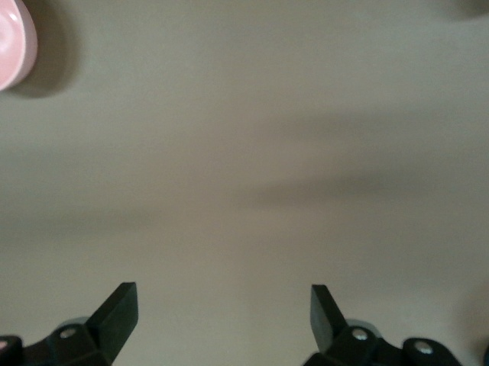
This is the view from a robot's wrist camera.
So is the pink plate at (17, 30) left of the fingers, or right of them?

left

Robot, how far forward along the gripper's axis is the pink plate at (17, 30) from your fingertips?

about 0.202 meters

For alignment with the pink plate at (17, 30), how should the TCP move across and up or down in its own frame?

left 0.250 meters / up 0.215 meters

